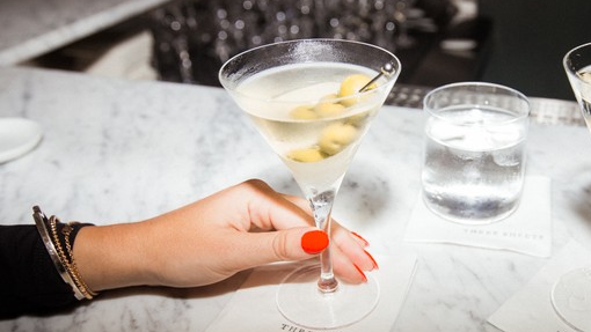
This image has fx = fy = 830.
the gold bracelet seen at (55, 253) or the glass of water seen at (474, 150) larger	The glass of water
the beaded bracelet seen at (61, 253) length	6.1 centimetres
the glass of water seen at (474, 150) aperture needed	6.7 centimetres
